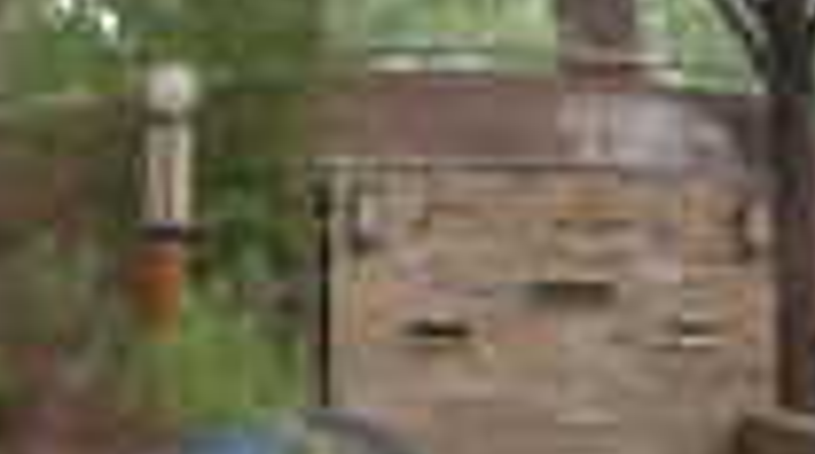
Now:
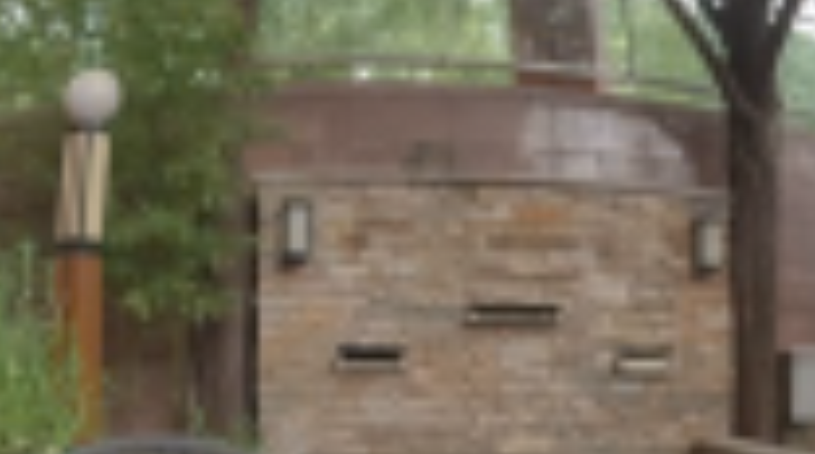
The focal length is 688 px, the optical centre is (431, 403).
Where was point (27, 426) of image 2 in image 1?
[256, 396]
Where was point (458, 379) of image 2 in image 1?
[521, 355]
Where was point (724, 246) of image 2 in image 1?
[769, 229]
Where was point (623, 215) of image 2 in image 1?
[673, 199]
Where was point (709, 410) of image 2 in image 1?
[756, 385]
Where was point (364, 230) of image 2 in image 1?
[431, 214]
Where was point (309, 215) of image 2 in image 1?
[378, 200]
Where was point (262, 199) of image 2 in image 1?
[333, 185]
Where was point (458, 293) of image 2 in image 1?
[520, 273]
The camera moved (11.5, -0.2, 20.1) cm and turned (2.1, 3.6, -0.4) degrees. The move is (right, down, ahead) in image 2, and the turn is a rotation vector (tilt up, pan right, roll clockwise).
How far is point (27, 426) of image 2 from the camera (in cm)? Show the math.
In image 1: (256, 396)
Lens distortion: too large to triangulate
Estimated depth ≈ 51.3 cm
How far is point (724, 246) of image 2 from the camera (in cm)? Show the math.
In image 1: (769, 229)
Lens distortion: too large to triangulate
Estimated depth ≈ 352.9 cm
